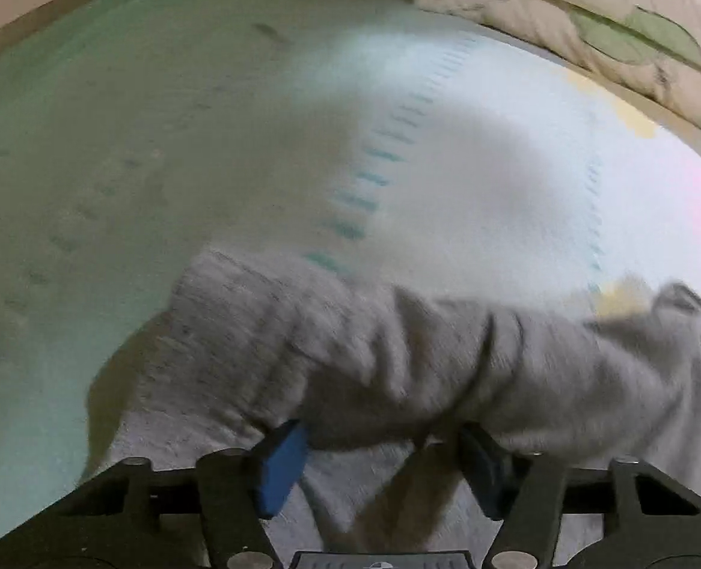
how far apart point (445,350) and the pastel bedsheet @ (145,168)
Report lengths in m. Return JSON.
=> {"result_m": 0.200}
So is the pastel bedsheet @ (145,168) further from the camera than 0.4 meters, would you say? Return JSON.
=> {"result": false}
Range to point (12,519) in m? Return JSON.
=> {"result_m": 0.117}
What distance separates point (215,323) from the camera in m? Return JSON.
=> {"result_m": 0.145}
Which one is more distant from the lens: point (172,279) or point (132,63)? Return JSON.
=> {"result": "point (132,63)"}
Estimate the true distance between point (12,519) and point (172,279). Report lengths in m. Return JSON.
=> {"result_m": 0.128}
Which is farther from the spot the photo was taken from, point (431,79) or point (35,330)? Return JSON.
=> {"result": "point (431,79)"}
